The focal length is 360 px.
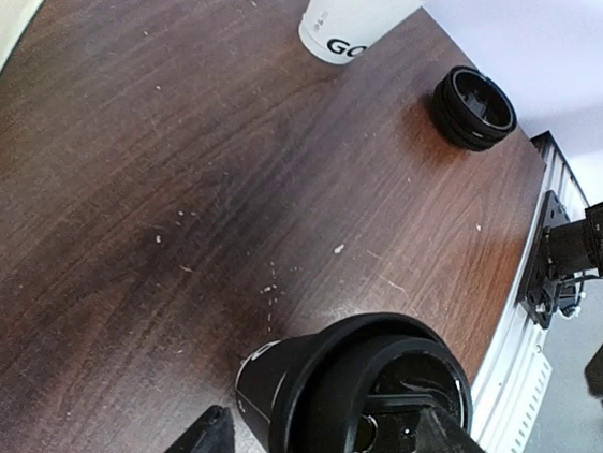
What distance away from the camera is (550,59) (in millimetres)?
393

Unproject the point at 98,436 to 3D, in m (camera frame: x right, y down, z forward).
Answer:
(-0.118, 0.117, 0.159)

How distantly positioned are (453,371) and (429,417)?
49mm

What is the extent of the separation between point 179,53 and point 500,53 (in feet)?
1.468

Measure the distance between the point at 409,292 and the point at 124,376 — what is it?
0.214 meters

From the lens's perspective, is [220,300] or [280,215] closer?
[220,300]

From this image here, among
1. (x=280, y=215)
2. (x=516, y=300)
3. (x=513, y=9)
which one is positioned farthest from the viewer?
(x=513, y=9)

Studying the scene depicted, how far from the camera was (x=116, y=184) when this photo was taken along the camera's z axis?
0.203 meters

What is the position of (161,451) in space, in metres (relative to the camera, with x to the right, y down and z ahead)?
(-0.084, 0.129, 0.172)

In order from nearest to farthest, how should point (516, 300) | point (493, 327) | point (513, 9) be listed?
point (493, 327), point (516, 300), point (513, 9)

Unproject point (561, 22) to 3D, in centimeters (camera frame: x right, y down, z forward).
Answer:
(34.6, -28.3, 34.6)

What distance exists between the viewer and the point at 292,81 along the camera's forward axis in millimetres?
281

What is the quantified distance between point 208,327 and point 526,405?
341 millimetres

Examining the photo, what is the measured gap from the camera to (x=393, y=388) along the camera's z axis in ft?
0.376

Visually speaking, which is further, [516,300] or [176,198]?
[516,300]

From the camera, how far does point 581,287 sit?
0.406m

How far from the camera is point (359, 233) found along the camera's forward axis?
27.0cm

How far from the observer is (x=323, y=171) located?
0.887 ft

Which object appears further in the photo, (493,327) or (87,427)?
(493,327)

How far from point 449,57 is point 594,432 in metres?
0.605

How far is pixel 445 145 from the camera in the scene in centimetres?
34.6

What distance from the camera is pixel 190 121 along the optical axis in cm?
23.5

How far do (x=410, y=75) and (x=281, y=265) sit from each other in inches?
10.11
